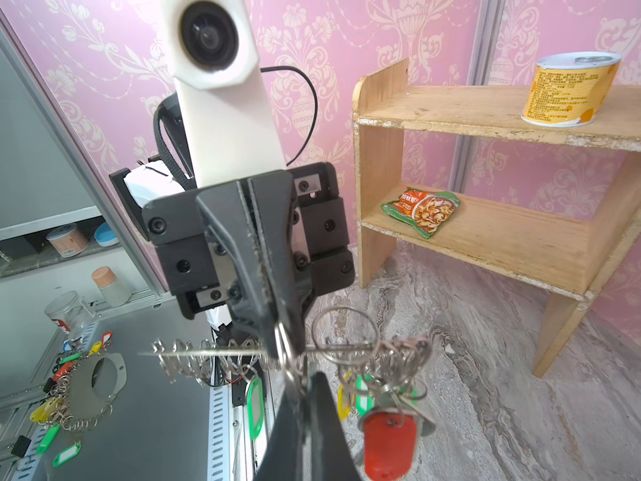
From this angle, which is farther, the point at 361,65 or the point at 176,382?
the point at 361,65

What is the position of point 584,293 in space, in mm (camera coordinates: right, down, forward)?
(384, 72, 417)

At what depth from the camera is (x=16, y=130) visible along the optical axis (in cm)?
56.6

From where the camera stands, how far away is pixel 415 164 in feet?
2.843

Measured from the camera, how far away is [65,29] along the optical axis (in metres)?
0.474

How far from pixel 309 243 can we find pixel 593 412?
0.648 m

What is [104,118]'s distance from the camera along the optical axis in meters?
0.564

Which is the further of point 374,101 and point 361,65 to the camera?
point 361,65

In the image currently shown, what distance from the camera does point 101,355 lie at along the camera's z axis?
66.4 centimetres

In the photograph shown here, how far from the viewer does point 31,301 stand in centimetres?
78.2

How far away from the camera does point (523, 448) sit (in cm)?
46.7

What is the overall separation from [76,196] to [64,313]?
0.315 meters

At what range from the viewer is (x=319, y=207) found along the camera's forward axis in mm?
148

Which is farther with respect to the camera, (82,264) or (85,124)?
(82,264)

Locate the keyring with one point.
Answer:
[210,353]

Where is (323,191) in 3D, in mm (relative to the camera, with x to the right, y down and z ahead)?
(1, -26, 154)

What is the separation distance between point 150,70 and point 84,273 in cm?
60.8

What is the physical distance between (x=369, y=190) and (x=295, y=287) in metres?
0.550
